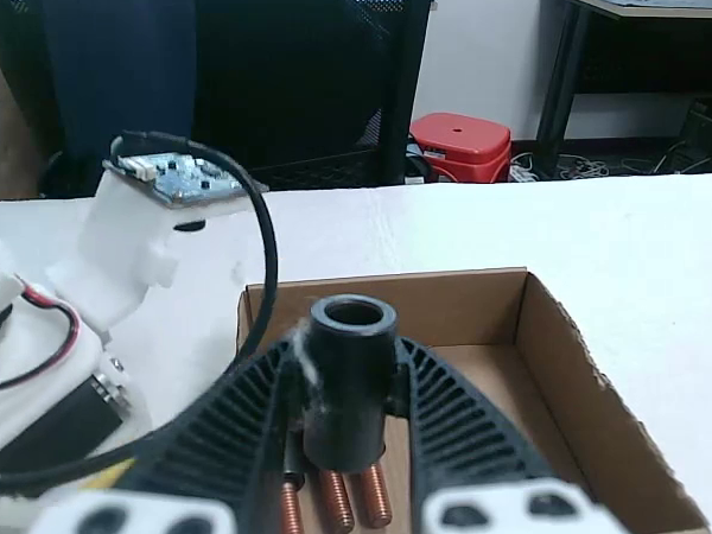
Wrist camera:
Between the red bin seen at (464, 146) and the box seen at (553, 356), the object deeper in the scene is the red bin.
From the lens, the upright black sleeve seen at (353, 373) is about 11.8 centimetres away.
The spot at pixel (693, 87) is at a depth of 168.3 centimetres.
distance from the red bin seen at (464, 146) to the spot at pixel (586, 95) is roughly 81.6 centimetres
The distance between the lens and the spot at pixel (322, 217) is 41.8 centimetres.
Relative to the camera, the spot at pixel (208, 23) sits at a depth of 47.6 centimetres.
